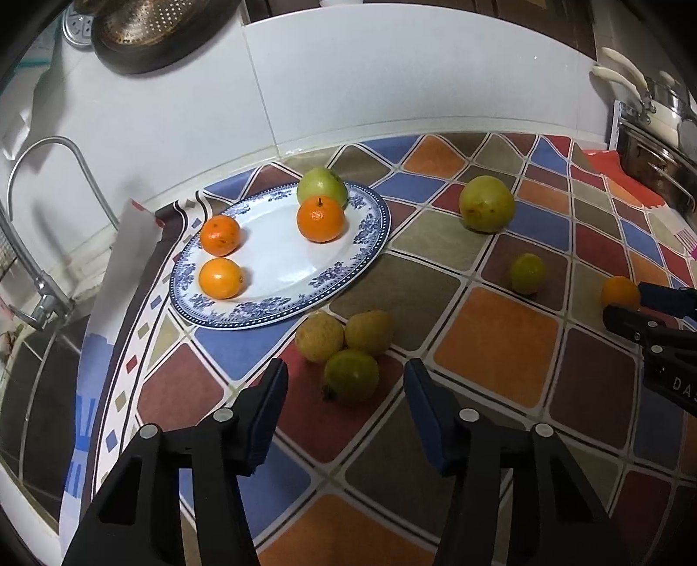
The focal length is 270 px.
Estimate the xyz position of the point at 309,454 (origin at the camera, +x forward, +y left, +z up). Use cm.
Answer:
(11.6, 1.8, -7.9)

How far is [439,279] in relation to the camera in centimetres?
17.9

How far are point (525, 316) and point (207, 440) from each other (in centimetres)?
17.9

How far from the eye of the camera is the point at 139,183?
29.1 cm

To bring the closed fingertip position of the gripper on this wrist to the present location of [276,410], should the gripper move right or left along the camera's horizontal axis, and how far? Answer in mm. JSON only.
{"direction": "left", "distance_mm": 26}

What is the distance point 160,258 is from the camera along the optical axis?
284 millimetres

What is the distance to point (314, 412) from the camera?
0.431ft

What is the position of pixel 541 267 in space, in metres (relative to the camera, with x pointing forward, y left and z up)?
(0.143, -0.130, 0.019)

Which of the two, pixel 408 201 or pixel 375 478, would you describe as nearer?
pixel 375 478

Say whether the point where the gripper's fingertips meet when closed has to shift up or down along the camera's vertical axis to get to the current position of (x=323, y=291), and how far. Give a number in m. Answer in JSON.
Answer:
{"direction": "up", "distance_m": 0.038}

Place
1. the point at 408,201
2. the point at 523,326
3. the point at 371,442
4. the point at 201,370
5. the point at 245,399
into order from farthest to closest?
1. the point at 408,201
2. the point at 201,370
3. the point at 523,326
4. the point at 371,442
5. the point at 245,399

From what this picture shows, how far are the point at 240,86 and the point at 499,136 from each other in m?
0.37

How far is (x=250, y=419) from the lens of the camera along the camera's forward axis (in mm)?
75

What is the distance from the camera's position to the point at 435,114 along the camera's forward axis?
1.005 ft

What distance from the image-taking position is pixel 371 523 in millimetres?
87

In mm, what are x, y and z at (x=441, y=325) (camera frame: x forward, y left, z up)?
(155, -58, -18)

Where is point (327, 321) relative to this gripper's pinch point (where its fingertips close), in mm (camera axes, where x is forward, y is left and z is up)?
(14, 9, 21)

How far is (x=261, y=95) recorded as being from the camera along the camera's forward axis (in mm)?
257

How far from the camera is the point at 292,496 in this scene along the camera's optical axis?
101 mm

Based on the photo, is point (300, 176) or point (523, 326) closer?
point (523, 326)

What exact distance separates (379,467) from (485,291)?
0.425 feet

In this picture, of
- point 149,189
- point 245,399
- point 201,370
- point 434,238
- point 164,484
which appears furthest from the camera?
point 149,189

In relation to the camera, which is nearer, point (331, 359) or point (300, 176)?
point (331, 359)

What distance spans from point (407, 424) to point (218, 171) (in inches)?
14.72

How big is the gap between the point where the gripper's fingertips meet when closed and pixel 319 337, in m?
0.02

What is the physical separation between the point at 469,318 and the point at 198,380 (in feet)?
0.60

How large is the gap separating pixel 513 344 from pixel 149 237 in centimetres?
41.7
